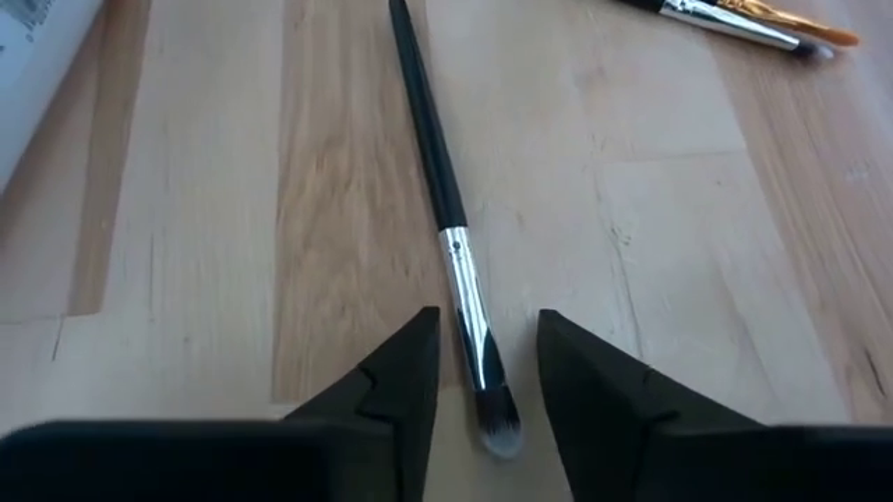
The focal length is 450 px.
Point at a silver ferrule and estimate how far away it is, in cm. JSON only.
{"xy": [484, 364], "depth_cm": 10.9}
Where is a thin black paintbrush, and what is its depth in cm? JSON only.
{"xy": [494, 403], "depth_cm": 10.7}
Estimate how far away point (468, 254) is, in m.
0.118
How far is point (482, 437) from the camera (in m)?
0.107
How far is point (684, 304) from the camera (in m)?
0.116
